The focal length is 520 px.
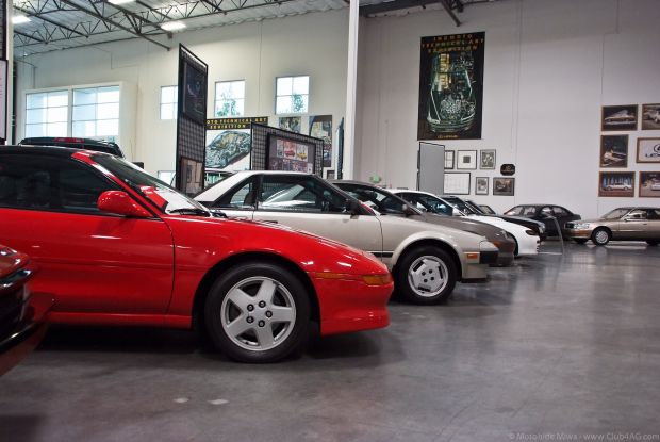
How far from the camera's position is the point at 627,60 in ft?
58.4

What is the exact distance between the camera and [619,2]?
58.6 feet

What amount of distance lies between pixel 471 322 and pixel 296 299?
223cm

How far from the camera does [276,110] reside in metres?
22.6

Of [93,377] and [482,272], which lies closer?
[93,377]

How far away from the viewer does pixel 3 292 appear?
1947mm

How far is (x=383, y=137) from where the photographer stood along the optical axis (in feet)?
70.3

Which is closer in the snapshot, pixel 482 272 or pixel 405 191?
pixel 482 272

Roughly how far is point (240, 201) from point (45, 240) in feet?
7.72

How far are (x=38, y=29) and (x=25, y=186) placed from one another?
2644 centimetres

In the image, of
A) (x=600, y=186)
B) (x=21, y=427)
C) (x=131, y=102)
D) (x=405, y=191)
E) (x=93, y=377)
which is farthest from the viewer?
(x=131, y=102)

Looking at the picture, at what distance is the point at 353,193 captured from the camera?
630 centimetres

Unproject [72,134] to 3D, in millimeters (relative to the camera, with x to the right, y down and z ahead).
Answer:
(-12941, -4340, 26031)

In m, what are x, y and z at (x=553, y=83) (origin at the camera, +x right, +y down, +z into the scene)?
(8.06, -4.96, 18.69)

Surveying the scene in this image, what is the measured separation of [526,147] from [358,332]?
16870 millimetres

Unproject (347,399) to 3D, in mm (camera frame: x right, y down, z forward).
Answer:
(92, 942, 2723)

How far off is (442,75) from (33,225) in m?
18.9

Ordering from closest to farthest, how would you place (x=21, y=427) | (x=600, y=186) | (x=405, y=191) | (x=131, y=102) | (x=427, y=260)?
(x=21, y=427) < (x=427, y=260) < (x=405, y=191) < (x=600, y=186) < (x=131, y=102)

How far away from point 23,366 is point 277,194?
9.17ft

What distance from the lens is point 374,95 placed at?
70.8ft

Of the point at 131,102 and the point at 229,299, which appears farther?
the point at 131,102

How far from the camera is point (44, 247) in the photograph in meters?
3.06

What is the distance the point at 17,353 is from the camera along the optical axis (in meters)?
2.02
